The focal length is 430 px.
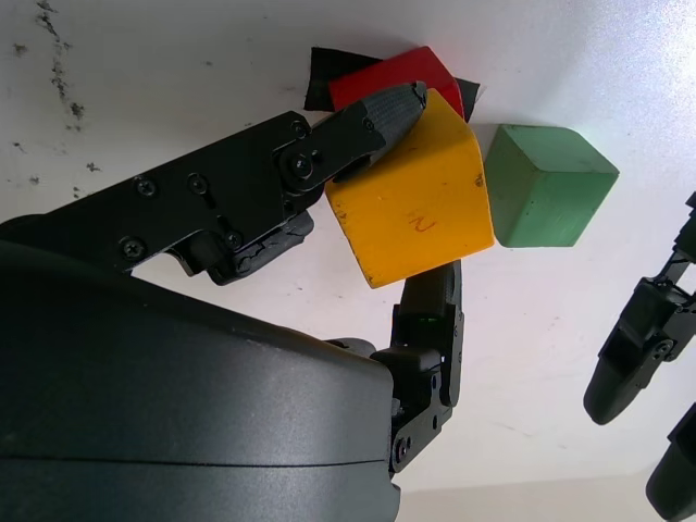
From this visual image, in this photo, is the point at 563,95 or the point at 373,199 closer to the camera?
the point at 373,199

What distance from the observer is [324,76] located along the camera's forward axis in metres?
0.181

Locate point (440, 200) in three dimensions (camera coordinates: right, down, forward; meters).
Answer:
(0.023, -0.017, 0.115)

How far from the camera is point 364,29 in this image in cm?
17.1

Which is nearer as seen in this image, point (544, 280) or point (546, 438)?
point (544, 280)

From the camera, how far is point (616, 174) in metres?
0.184

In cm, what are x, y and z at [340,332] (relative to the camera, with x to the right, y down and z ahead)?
(-1.1, 4.9, 29.9)

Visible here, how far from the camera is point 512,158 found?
0.637 feet

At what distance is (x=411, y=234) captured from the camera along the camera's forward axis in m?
0.122

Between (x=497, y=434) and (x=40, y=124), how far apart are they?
447mm

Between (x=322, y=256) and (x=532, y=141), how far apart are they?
4.99 inches

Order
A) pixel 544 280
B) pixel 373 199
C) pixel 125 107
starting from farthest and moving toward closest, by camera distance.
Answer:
pixel 544 280
pixel 125 107
pixel 373 199

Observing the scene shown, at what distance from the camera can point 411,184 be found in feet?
0.363

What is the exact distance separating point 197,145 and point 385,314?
0.532 feet

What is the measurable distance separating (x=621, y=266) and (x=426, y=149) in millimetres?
252

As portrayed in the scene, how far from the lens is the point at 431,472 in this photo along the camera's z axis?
18.72 inches

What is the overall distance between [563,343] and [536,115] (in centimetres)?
21.3

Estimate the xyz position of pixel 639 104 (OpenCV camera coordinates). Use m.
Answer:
(0.142, -0.079, 0.213)

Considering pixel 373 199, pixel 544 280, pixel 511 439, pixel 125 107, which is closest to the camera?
pixel 373 199

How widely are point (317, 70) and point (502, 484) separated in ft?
1.758

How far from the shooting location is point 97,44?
162 millimetres

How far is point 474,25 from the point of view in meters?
0.176

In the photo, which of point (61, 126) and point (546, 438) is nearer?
point (61, 126)
